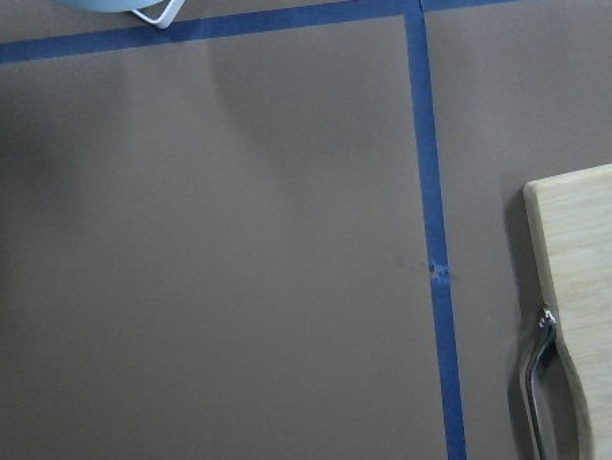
what is distance of the spot at pixel (384,451) to the camera
(in meters) Format: JSON
=> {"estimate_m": 0.330}
Could you check if the spot at pixel (342,318) is closer to the camera than 0.5 metres? Format: JSON
=> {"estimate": true}
Please tell me the depth of the spot at pixel (38,251) as seen from the camera. (in meters) Format: JSON
=> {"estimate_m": 0.319}
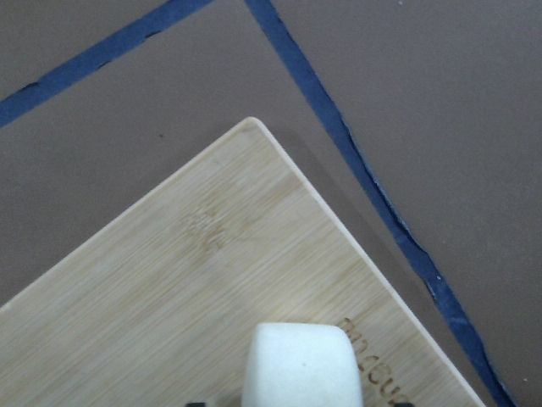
what is distance of the spot at pixel (124,387) to the camera
(in meters) Format: JSON
=> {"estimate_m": 0.146}
Could you check if the spot at pixel (279,354) is closer to the camera than 0.2 metres? Format: JSON
=> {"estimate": true}
Please tell me the depth of the spot at pixel (260,354) as seen from the camera. (in meters) Format: JSON
=> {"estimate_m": 0.121}
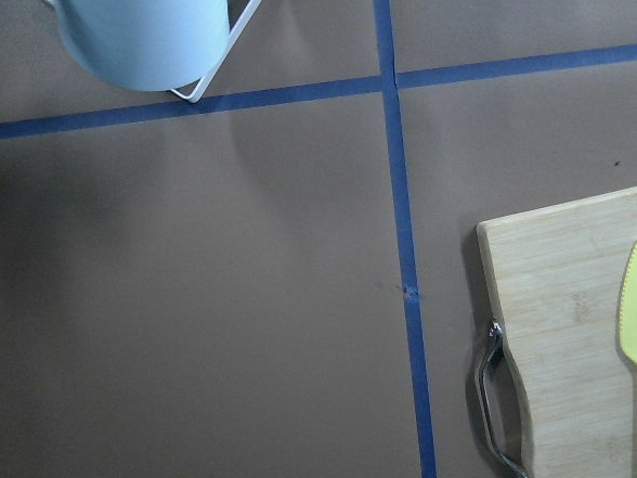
what is distance of the spot at pixel (243,142) to the camera
(in meters) Format: JSON
=> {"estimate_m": 0.315}
Could you check if the spot at pixel (351,117) is closer to the camera than 0.2 metres? Format: JSON
=> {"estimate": false}
Please tell me the depth of the spot at pixel (23,340) as seen from the camera. (in meters) Format: JSON
=> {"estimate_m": 0.324}
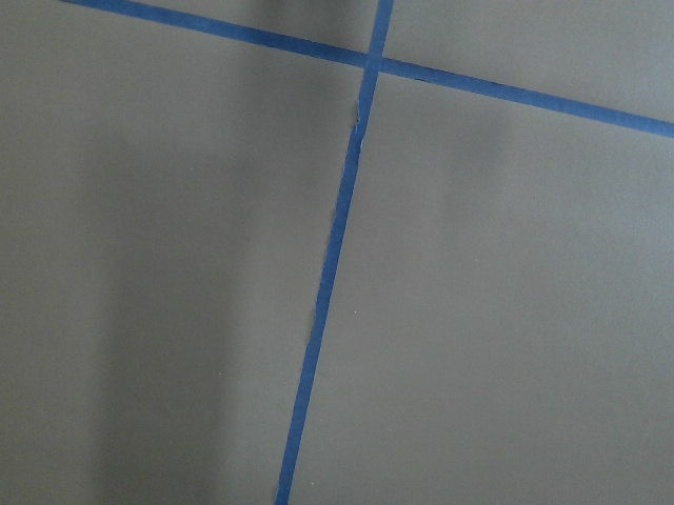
what is distance of the spot at pixel (503,227) to the camera
(in meters) Format: JSON
=> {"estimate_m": 0.357}
Could you check if the spot at pixel (594,469) is closer to the camera than 0.2 metres? Format: JSON
=> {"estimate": false}
Please tell me the depth of the spot at pixel (372,409) as seen from the camera. (in meters) Format: JSON
=> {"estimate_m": 0.366}
